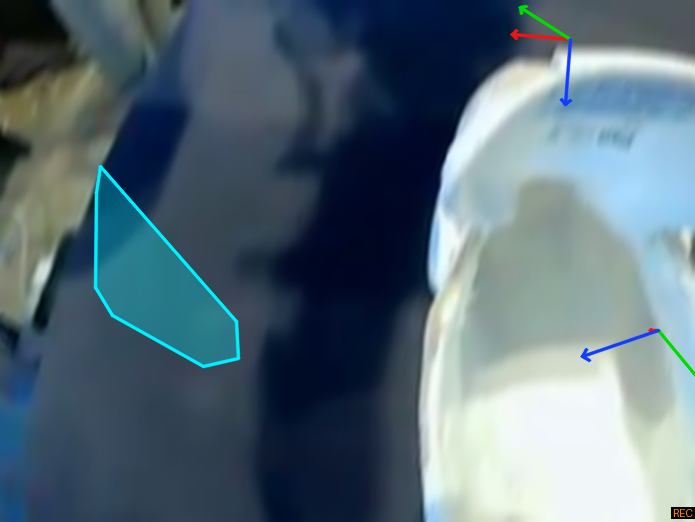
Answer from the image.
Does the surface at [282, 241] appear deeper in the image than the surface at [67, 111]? no
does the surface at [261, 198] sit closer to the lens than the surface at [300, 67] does yes
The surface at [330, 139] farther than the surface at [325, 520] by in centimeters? 10.7 cm
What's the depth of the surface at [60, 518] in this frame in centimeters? 26.3 cm
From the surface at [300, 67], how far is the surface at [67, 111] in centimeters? 199.0 cm
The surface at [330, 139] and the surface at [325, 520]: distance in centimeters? 21.7 cm
